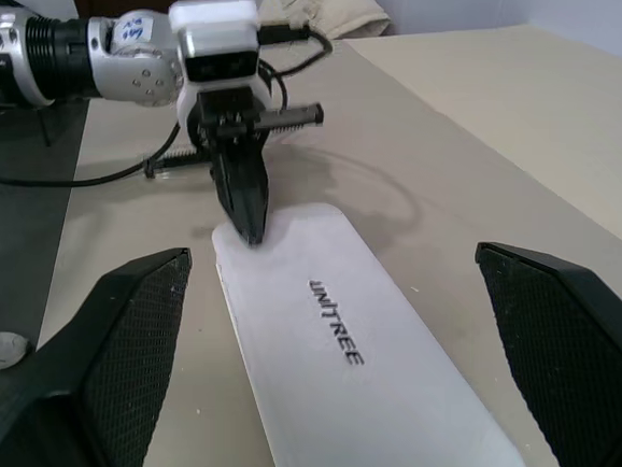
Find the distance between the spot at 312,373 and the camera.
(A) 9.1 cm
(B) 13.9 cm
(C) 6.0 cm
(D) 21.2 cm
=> D
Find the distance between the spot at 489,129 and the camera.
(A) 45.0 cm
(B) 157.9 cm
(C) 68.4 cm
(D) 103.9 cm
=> A
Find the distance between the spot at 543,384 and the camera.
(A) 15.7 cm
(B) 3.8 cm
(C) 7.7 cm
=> C
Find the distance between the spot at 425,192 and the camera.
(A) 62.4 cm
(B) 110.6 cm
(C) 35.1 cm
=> C
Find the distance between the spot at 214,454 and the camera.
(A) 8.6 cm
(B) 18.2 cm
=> B
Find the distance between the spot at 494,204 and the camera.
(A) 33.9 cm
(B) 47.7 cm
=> A
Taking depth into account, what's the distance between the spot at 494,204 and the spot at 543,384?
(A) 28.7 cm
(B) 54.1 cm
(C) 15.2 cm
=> A
